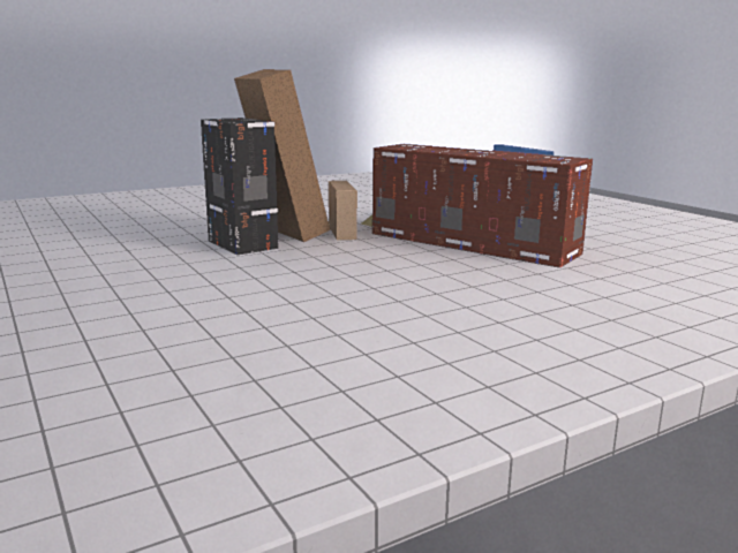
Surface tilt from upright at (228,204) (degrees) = 0°
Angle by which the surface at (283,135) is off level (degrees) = 90°
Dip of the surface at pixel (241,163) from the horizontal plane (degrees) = 90°
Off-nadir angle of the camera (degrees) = 73°
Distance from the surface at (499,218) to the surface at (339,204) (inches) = 7.9 in
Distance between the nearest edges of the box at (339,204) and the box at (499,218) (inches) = 1.0 in
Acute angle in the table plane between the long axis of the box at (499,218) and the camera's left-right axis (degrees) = 36°
